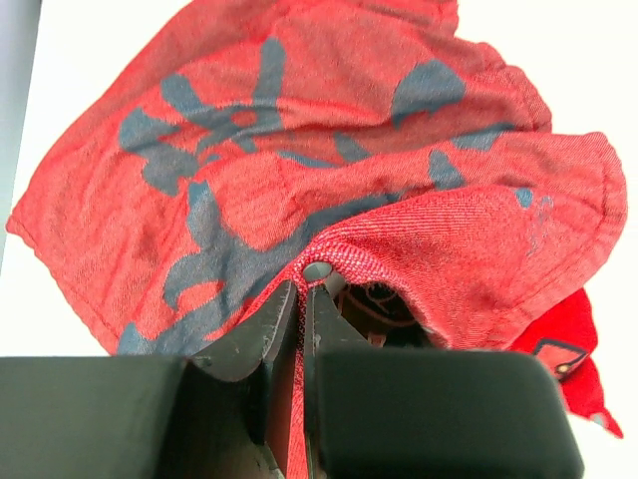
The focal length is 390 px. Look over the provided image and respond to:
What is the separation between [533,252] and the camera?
31.5cm

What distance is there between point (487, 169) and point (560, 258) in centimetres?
9.5

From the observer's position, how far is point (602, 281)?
13.78 inches

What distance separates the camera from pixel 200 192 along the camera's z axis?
0.335 metres

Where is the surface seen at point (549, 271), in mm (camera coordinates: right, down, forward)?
(195, 29, 320)

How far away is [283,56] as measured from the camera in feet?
1.211

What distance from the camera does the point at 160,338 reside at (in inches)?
12.62

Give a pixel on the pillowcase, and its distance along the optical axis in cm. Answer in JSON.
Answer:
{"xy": [328, 149], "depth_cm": 38.5}

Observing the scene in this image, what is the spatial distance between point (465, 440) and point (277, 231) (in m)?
0.314

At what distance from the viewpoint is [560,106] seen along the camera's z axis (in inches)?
14.76

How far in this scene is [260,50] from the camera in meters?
0.372

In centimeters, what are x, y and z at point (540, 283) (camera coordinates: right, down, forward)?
(18.7, 3.9, 32.0)

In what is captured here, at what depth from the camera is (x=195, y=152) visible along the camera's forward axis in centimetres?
38.2

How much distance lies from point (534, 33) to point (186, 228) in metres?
0.380

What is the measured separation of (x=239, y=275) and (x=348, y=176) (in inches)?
4.96
